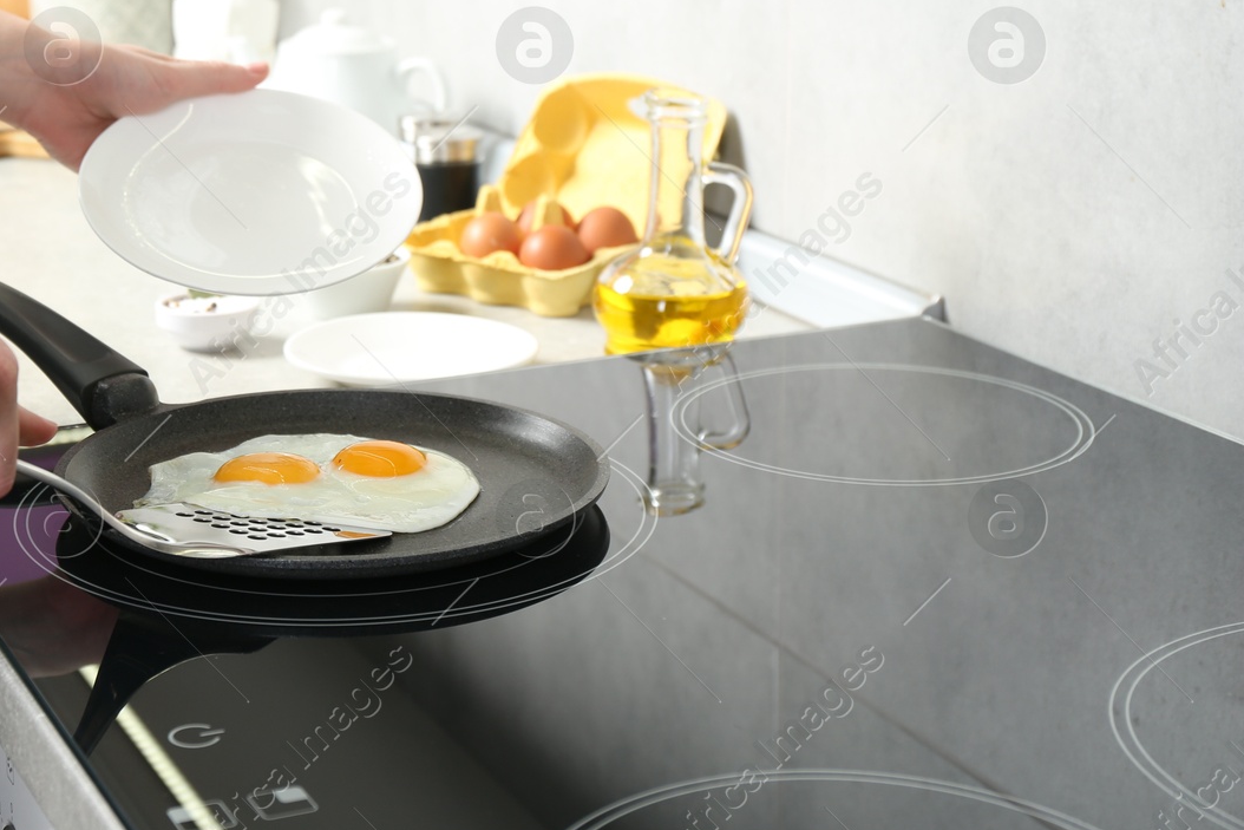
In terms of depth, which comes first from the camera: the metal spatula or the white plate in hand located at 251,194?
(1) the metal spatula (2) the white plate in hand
1
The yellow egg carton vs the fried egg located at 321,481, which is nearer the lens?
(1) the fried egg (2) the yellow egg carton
1
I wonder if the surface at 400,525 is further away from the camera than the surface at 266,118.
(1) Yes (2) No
2
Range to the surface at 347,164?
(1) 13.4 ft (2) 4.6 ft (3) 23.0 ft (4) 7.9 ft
2
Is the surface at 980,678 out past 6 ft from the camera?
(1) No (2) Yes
1
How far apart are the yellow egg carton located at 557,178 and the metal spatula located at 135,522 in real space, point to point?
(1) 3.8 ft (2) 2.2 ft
2
